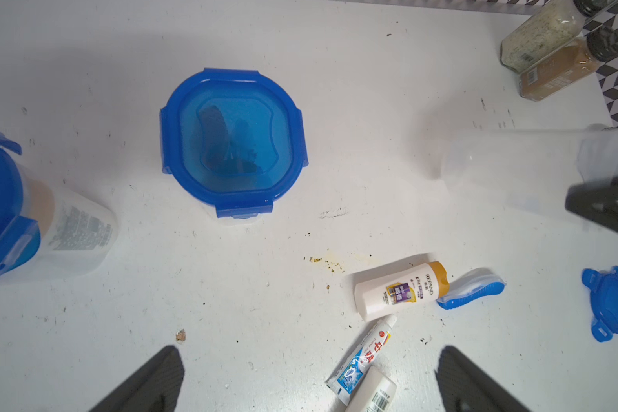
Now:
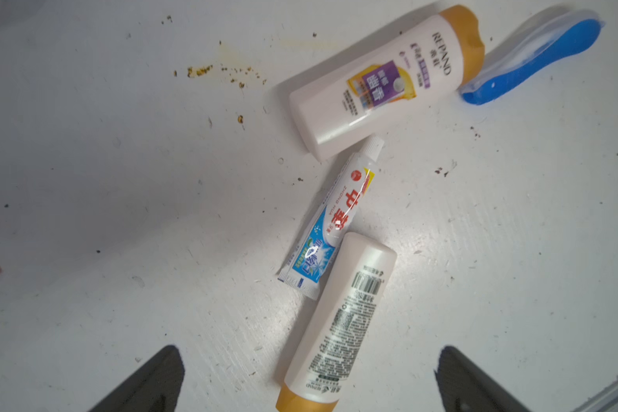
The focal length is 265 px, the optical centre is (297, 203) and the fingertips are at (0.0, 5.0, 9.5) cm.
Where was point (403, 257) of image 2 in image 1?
[398, 390]
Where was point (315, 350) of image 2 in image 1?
out of view
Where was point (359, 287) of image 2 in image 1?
[375, 402]
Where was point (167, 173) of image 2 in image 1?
[285, 306]
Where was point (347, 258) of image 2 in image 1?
[370, 382]
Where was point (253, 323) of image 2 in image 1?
out of view
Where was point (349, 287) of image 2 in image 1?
[370, 401]
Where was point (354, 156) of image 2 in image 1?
[381, 322]
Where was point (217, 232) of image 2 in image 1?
[300, 346]
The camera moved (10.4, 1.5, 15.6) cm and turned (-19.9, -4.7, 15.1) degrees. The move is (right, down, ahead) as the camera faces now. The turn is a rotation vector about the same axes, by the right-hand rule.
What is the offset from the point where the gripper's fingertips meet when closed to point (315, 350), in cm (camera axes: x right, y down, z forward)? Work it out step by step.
Match in image 1: out of view, so can't triangulate
Estimated depth: about 16.6 cm
Right of the camera: about 1.1 cm
Down from the camera: about 8.6 cm
Offset = (right, down, depth) - fingertips = (1.1, 8.6, 16.6) - (0.0, 5.0, 9.5) = (1.1, 3.6, 7.1) cm
Would the fingertips close on that exact spot? no
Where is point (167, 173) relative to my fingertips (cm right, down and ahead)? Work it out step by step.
Match in image 1: (285, 306)
Lens distortion: small
Without the rotation = (285, 306) rotated by (19.9, 4.7, -15.1) degrees = (321, 207)
Parallax in x = 321 - 167 = 154 px
Pixels from centre = 321 - 297 = 24 px
Depth = (focal length * move right - pixels from centre * move ahead) / parallax = (265 * 10.4 - 24 * 15.6) / 154 = (2756 - 374.4) / 154 = 2381.6 / 154 = 15.5 cm
Right of the camera = (x - centre x) * depth / focal length = (167 - 297) * 15.5 / 265 = -7.6 cm
Down from the camera = (y - centre y) * depth / focal length = (173 - 203) * 15.5 / 265 = -1.8 cm
Offset = (right, down, depth) - fingertips = (-7.6, -1.8, 15.5) - (0.0, 5.0, 9.5) = (-7.6, -6.8, 6.0) cm
Would the fingertips close on that exact spot? no
